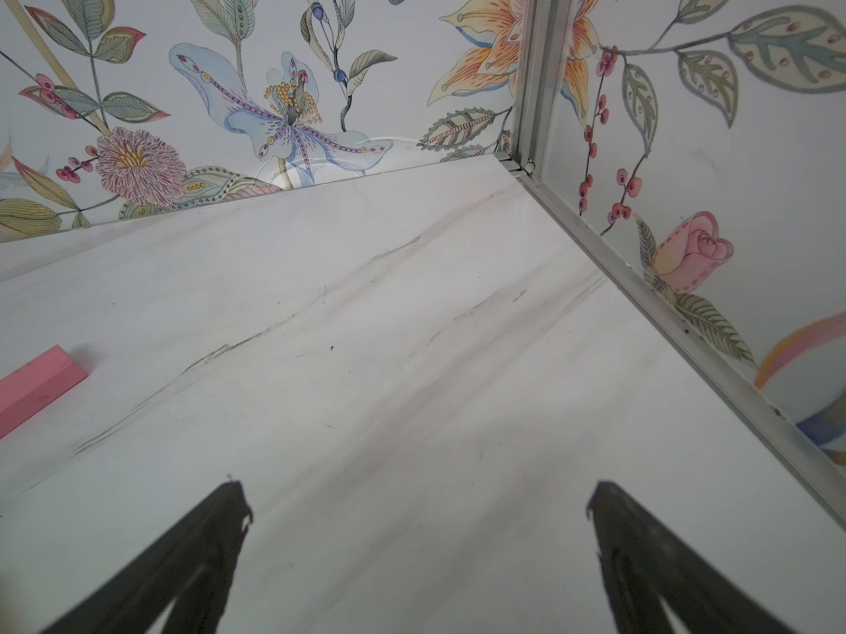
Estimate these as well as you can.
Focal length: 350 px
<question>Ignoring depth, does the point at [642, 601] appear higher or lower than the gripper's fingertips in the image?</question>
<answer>The point at [642, 601] is lower in the image.</answer>
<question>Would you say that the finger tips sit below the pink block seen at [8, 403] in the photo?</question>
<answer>Yep.</answer>
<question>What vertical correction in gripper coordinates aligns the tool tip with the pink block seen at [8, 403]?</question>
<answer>Go 5.7 centimetres down.</answer>
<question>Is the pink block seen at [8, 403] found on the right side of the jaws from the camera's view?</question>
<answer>nope</answer>
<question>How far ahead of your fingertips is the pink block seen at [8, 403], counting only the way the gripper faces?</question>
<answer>Around 10.1 centimetres to go.</answer>
